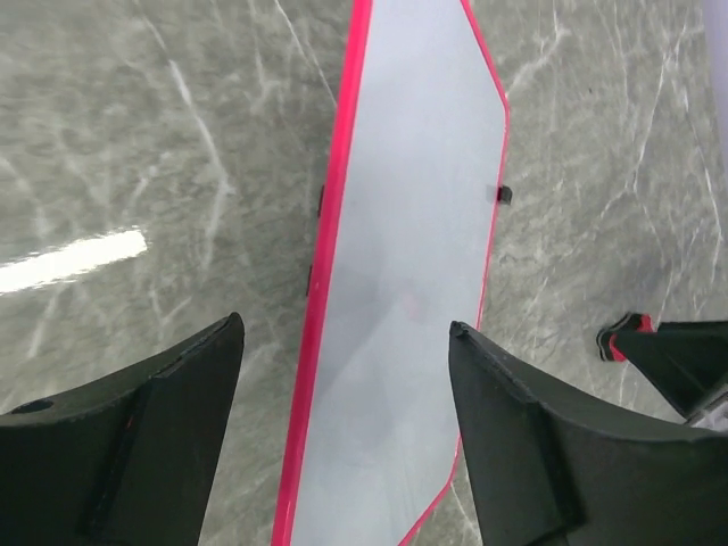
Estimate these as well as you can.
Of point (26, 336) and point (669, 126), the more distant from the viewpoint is point (669, 126).
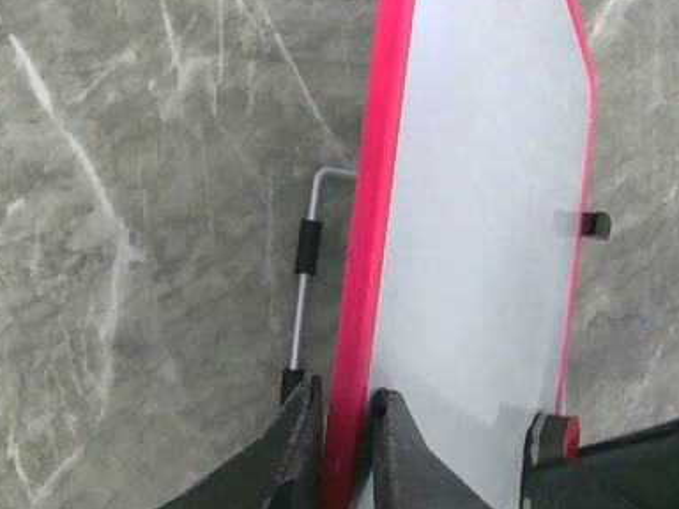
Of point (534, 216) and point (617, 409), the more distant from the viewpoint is point (617, 409).
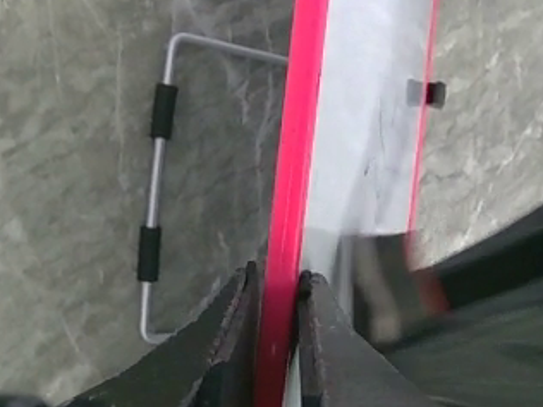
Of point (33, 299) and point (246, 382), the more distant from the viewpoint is point (33, 299).
